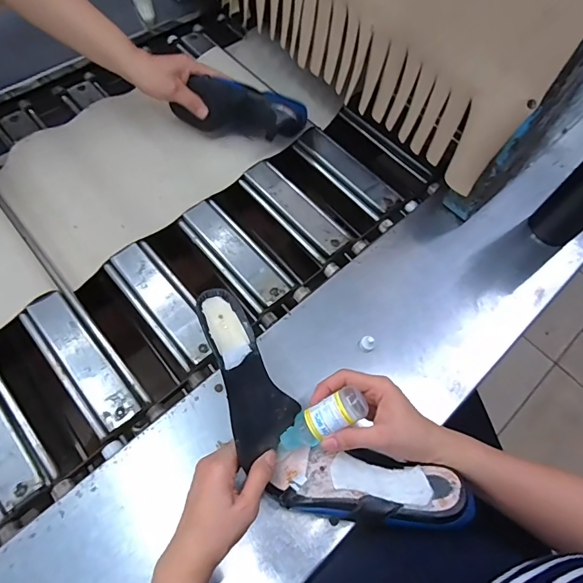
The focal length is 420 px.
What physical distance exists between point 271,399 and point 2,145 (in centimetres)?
69.7

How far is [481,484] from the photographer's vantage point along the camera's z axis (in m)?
0.395

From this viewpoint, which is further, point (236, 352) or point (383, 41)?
point (383, 41)

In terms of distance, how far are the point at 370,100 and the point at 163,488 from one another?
1.992ft

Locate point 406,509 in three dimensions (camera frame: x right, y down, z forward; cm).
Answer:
(10.5, 20.0, 38.0)

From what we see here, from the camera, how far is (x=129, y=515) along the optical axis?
0.456 m

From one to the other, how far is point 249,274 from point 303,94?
447 millimetres

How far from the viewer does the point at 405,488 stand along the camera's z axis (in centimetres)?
38.9

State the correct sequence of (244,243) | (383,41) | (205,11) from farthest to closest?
(205,11)
(244,243)
(383,41)

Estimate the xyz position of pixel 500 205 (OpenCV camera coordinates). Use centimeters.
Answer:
(35.0, -14.3, 69.3)

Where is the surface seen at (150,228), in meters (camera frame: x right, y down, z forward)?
(-0.225, -0.100, 0.662)

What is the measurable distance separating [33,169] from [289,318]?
0.518m

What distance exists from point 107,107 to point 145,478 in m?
0.636

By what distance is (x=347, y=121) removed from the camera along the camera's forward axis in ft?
2.702

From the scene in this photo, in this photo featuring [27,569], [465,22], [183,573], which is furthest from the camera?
[465,22]

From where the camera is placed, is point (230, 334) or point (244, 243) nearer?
point (230, 334)

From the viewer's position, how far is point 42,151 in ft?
2.374

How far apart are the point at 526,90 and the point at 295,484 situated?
0.500 m

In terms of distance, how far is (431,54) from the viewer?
534mm

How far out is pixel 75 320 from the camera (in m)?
0.585

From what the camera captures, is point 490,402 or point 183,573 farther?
point 490,402

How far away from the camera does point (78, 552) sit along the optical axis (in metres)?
0.437

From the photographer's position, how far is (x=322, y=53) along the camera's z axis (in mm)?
670
